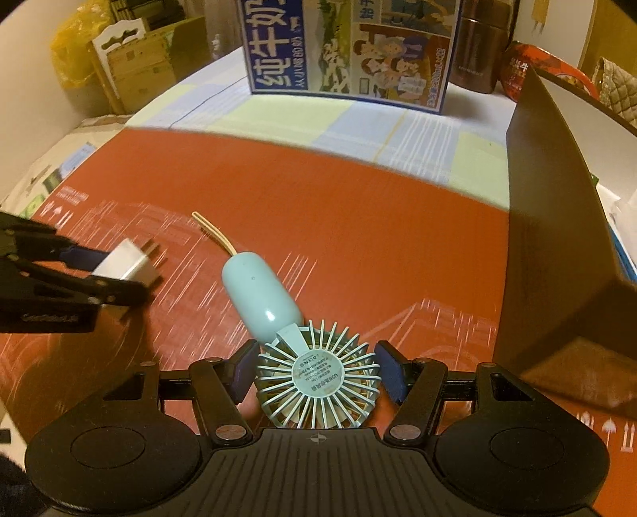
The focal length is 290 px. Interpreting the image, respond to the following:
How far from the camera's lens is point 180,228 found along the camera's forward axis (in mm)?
241

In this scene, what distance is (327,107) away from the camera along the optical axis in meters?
0.345

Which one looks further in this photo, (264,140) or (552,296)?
(264,140)

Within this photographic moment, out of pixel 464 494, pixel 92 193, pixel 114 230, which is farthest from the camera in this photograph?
pixel 92 193

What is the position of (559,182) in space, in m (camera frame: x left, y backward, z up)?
(-0.150, -0.133, 0.058)

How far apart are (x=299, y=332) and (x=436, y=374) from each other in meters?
0.067

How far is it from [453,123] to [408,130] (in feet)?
0.261

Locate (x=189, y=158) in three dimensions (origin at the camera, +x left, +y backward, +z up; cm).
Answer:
(14.6, -30.2, 13.5)

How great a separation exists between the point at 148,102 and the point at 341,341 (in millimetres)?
1346

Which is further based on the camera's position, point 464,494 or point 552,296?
point 552,296

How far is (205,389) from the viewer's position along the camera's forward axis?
0.076 m

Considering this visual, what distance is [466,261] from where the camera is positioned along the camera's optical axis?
21.4 centimetres

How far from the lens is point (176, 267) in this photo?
217mm

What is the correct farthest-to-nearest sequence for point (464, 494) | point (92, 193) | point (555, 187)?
point (92, 193) > point (555, 187) > point (464, 494)

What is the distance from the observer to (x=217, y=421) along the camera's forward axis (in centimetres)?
6.1

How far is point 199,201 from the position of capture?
259 millimetres

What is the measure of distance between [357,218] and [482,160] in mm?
183

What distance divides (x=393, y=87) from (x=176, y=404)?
40.7 cm

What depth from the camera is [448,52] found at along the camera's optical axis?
0.256 metres

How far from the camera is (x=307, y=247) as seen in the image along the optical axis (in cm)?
22.5

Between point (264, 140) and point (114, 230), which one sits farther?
point (264, 140)

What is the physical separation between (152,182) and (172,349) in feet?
0.660

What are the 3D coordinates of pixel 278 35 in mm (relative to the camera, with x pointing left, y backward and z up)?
(50, -289, 309)
